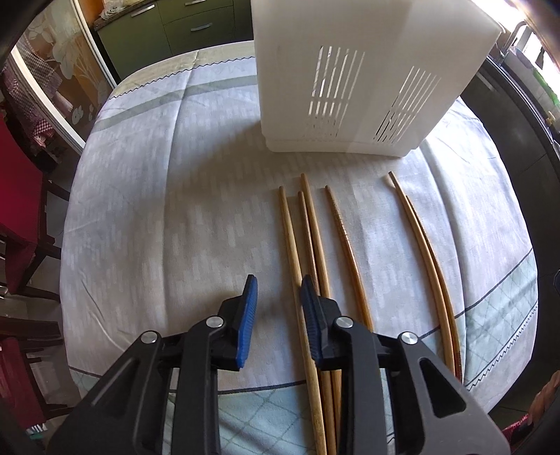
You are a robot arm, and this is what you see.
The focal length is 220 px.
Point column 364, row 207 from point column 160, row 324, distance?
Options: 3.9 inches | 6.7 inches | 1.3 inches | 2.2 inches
6.7 inches
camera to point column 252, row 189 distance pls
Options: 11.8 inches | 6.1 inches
6.1 inches
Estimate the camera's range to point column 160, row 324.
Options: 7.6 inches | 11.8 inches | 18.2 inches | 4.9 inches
4.9 inches
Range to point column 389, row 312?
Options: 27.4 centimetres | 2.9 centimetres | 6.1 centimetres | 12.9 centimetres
12.9 centimetres
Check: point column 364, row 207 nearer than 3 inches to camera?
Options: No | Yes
No
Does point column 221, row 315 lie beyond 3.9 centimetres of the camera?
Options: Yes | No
Yes
